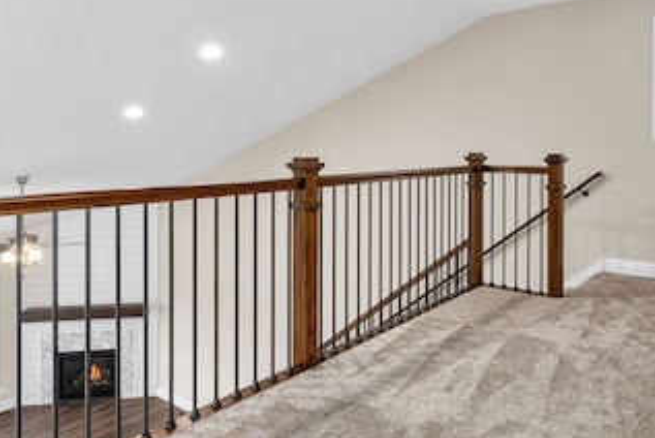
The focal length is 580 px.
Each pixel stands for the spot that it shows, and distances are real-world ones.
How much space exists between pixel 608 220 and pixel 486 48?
2.02 meters

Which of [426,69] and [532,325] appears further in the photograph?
[426,69]

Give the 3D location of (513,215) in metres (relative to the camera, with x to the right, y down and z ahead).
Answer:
(1.80, -0.04, 5.36)

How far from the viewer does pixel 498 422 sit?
7.60ft

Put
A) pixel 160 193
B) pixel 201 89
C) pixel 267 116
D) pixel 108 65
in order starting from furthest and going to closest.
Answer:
pixel 267 116
pixel 201 89
pixel 108 65
pixel 160 193

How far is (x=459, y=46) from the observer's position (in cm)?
558

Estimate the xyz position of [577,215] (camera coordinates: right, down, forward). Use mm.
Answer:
(2247, -32, 4915)

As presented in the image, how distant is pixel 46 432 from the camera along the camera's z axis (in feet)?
25.0

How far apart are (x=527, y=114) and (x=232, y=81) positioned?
2.73 meters

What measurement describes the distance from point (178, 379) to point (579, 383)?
686 cm

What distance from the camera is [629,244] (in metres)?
4.60

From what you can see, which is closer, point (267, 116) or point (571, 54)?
point (571, 54)

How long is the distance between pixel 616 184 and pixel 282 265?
3978 millimetres

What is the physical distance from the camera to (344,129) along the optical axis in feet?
21.6

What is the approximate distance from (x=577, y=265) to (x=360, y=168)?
262 cm

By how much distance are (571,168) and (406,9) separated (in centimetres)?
206

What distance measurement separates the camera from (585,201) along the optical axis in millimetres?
4847

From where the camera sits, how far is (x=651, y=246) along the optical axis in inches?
176

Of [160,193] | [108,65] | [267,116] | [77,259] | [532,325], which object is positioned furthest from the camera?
[77,259]

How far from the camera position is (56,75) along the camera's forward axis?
13.9 feet

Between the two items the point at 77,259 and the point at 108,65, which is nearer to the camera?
the point at 108,65

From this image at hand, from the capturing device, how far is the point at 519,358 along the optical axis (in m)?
2.93

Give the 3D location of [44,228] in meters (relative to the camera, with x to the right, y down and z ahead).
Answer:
(-3.79, 0.05, 8.59)
